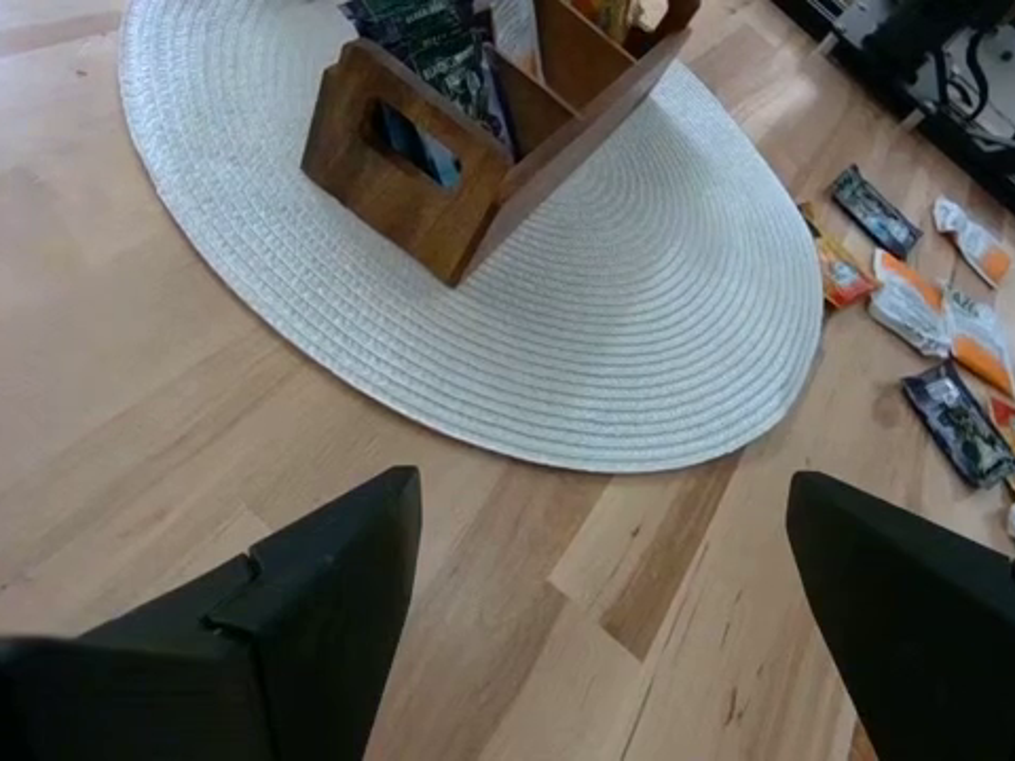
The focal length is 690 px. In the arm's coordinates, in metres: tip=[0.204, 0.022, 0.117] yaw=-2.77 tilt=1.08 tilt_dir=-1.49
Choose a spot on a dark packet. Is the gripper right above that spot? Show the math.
Dark packet: pixel (967, 436)
Spot straight below the gripper: (392, 686)
Gap right in the image ≈ 0.314 m
Gap up in the image ≈ 0.170 m
Image right, in the arm's axes = (cos(yaw), sin(yaw)) = (cos(-2.77), sin(-2.77)) = (-0.932, -0.363)
Image up, in the arm's axes = (-sin(yaw), cos(yaw)) = (0.363, -0.932)
Move = gap right × image right + gap up × image up = 0.314 × (-0.932, -0.363) + 0.170 × (0.363, -0.932) = (-0.231, -0.272) m
New position = tip + move = (0.204, 0.022) + (-0.231, -0.272) = (-0.027, -0.250) m
Length of the move = √((-0.231)² + (-0.272)²) = 0.357 m
Lined up (within 0.02 m)? 0.357 ≥ 0.02, so no
